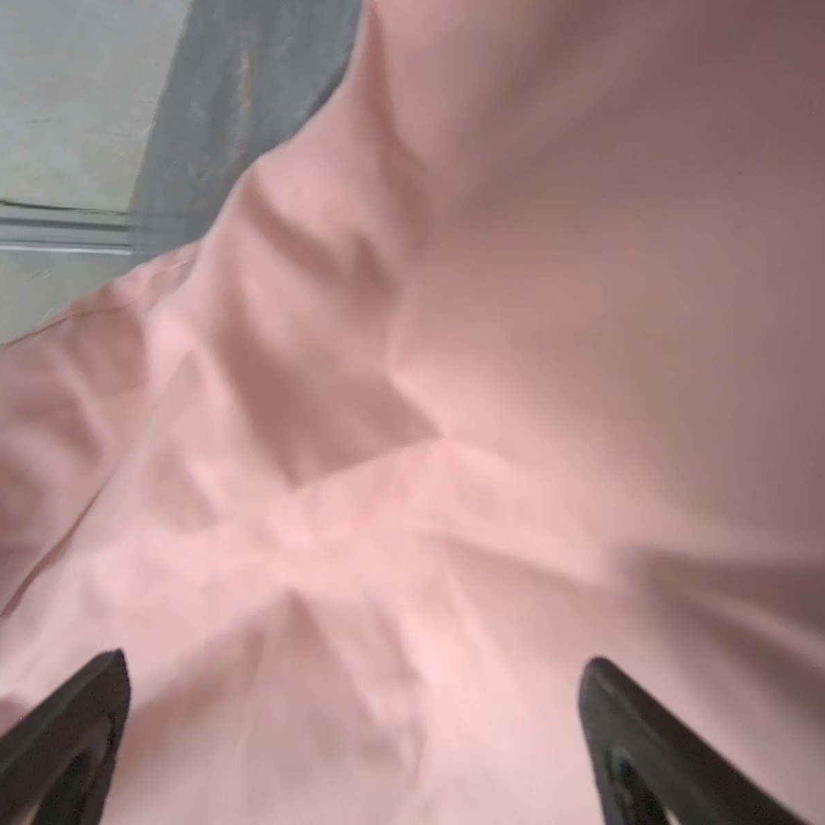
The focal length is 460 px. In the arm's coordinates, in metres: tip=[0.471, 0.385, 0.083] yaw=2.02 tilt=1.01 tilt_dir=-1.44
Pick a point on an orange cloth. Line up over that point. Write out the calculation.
Orange cloth: pixel (622, 201)
Going straight down, the gripper lands at: (544, 576)
Gap right in the picture ≈ 0.013 m
Gap up in the picture ≈ 0.091 m
Picture right, in the arm's axes = (cos(yaw), sin(yaw)) = (cos(2.02), sin(2.02)) = (-0.434, 0.901)
Picture up, in the arm's axes = (-sin(yaw), cos(yaw)) = (-0.901, -0.434)
Move = gap right × picture right + gap up × picture up = 0.013 × (-0.434, 0.901) + 0.091 × (-0.901, -0.434) = (-0.088, -0.028) m
New position = tip + move = (0.471, 0.385) + (-0.088, -0.028) = (0.383, 0.357) m
Length of the move = √((-0.088)² + (-0.028)²) = 0.092 m
Lined up before the move (within 0.02 m)? 0.092 ≥ 0.02, so no
